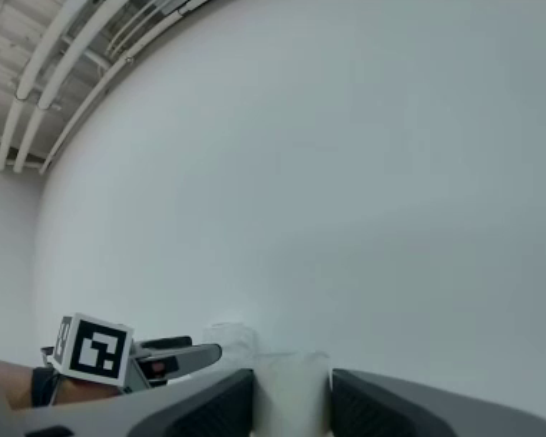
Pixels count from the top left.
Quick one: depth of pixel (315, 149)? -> About 0.357 meters.
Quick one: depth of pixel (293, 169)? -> About 0.364 meters.
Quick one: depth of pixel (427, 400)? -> About 0.046 meters.
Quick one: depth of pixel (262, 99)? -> About 0.447 meters.
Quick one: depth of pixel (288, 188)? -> About 0.357 meters.
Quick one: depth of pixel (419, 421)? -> About 0.037 meters.
